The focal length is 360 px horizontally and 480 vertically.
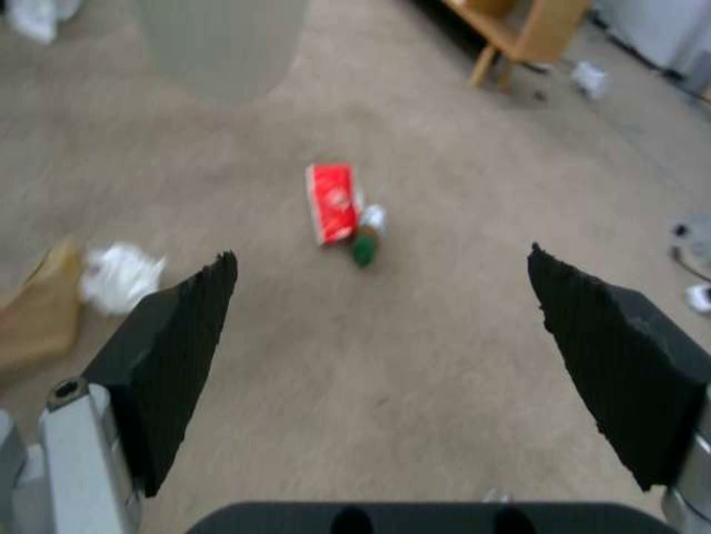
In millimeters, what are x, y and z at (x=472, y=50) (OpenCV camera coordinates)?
(541, -757, 1668)

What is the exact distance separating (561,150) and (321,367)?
1213 millimetres

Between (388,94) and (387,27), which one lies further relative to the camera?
(387,27)

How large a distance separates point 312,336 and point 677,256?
3.963 ft

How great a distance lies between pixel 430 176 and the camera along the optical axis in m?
0.913

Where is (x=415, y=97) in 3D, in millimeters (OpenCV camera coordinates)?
(192, -411, 1161)

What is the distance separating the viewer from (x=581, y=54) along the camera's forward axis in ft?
8.129

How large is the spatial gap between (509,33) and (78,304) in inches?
59.08

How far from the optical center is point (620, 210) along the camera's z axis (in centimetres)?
118.4

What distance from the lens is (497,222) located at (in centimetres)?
89.0

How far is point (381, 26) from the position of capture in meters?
1.453

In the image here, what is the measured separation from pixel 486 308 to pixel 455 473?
0.936ft

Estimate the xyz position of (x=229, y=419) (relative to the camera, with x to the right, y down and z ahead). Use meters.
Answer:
(-0.154, 0.138, 0.439)

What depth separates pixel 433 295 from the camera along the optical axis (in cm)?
67.3

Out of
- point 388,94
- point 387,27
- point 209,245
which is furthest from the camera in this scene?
point 387,27

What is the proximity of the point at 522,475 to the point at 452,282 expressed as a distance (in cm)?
28.4

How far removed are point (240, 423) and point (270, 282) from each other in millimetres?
182

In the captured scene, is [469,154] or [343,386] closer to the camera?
[343,386]

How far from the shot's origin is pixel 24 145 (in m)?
0.572

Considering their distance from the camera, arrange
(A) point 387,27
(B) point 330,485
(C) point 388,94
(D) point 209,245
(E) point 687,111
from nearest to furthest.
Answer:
(B) point 330,485, (D) point 209,245, (C) point 388,94, (A) point 387,27, (E) point 687,111

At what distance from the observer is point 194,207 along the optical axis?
2.000ft

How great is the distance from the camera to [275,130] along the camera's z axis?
0.810m

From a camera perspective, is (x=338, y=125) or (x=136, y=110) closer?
(x=136, y=110)
